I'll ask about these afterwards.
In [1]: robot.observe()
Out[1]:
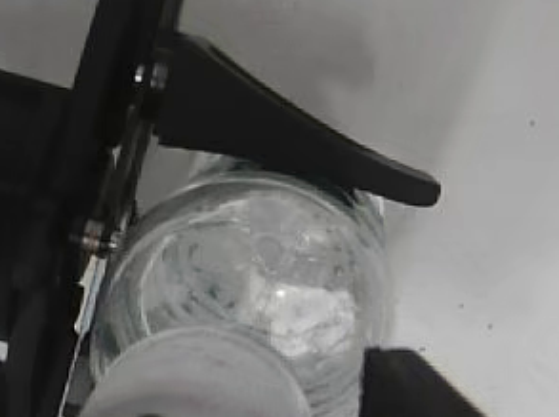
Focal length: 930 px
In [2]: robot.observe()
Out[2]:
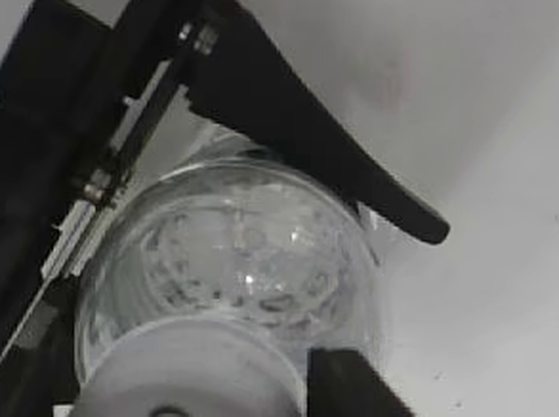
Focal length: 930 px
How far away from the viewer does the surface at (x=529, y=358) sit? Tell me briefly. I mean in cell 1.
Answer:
It's 19.3cm away.
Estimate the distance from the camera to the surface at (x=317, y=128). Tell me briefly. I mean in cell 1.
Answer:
15.2cm, roughly.
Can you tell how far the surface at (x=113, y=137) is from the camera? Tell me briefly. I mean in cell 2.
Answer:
It's about 13.8cm away.
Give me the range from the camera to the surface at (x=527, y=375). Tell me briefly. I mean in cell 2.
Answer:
Approximately 18.8cm.
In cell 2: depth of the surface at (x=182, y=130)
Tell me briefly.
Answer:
The depth is 19.2cm.
